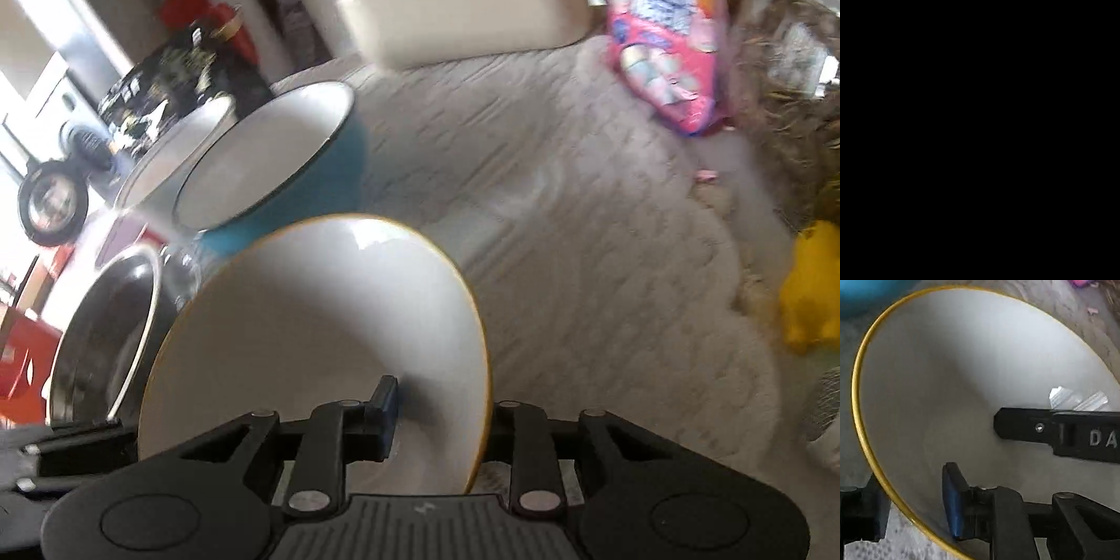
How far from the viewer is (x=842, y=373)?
208mm

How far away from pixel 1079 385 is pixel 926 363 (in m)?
0.093

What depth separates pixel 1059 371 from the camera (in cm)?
21.1

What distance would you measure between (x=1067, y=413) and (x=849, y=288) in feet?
0.431

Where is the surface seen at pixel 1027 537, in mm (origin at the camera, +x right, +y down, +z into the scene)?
(12, 27, 80)

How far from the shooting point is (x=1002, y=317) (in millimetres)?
200

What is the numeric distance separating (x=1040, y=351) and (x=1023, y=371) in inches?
0.62

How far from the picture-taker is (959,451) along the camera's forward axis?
188 mm

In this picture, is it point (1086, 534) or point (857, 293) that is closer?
point (1086, 534)

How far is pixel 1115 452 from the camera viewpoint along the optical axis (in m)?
0.160

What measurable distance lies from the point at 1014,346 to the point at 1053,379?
3.1 cm

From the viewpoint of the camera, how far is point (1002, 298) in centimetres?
19.6

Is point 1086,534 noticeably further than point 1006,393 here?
No

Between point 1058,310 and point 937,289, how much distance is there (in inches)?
7.82

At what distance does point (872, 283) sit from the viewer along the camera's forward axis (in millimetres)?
176

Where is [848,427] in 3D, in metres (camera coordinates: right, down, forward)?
(-0.074, 0.005, 0.193)

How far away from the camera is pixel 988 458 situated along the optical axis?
19.7 cm

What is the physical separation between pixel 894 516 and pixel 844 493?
0.306 feet

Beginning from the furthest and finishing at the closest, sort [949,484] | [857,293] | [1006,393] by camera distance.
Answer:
[1006,393], [857,293], [949,484]

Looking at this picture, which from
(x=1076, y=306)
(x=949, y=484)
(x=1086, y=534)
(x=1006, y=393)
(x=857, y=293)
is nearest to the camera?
(x=1086, y=534)

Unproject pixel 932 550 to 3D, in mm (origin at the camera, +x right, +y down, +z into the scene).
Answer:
(-23, 70, 182)

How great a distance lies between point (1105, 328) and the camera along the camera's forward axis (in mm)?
370
